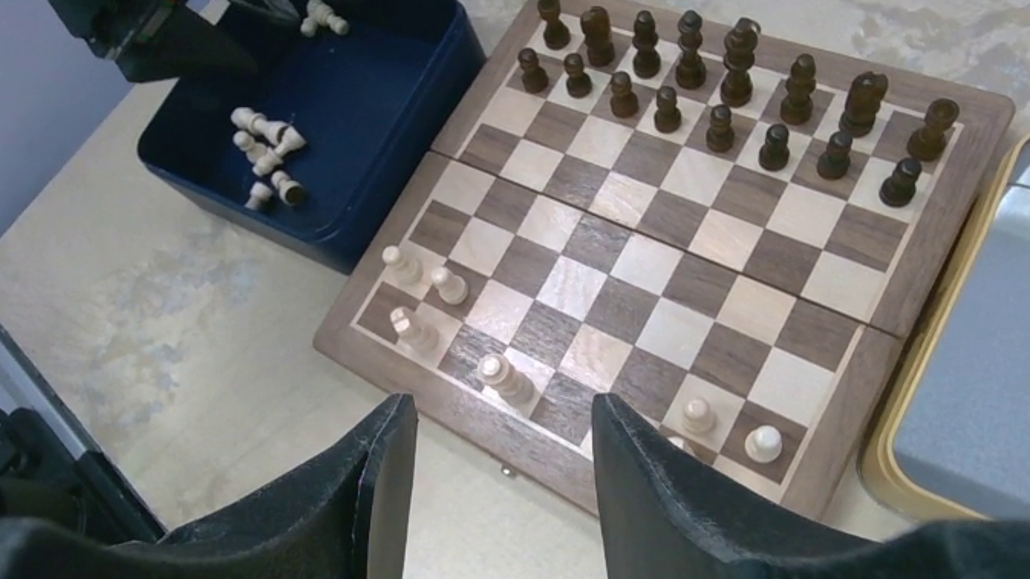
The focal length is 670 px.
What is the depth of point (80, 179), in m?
0.543
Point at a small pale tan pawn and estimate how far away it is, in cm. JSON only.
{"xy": [418, 334], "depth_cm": 35.8}
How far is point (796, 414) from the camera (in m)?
0.314
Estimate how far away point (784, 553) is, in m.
0.062
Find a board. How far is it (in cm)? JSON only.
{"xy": [684, 274], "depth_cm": 35.0}
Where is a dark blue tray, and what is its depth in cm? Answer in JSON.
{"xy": [369, 86], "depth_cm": 48.3}
